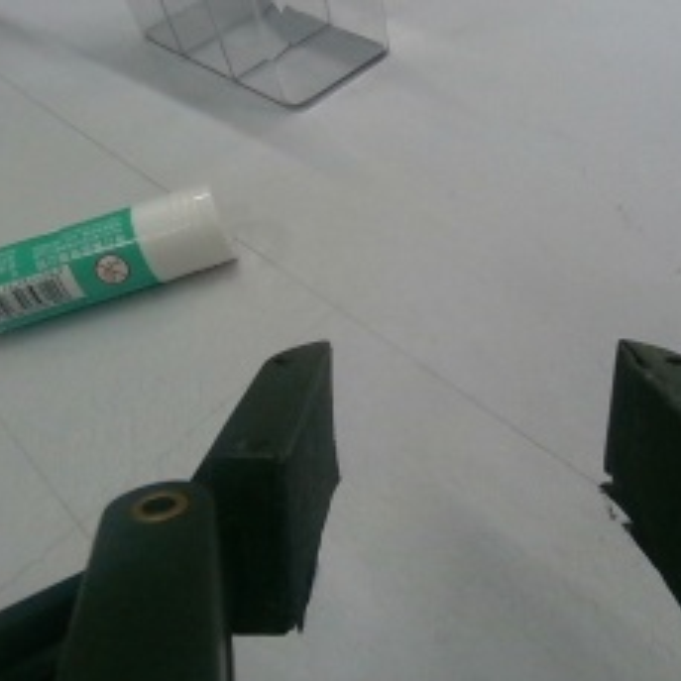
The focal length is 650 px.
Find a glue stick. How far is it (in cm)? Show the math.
Position in the image: (156, 242)
Edge pixels: (53, 233), (76, 307)
Size in the image = sqrt((76 - 53)^2 + (307 - 233)^2) = 77 px
Actual size: about 2.3 cm
Distance = focal length * actual size / size in the image = 650 * 2.3 / 77 = 19.4 cm
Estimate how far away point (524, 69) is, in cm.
26.6
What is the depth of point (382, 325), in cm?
19.4
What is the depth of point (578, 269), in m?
0.20
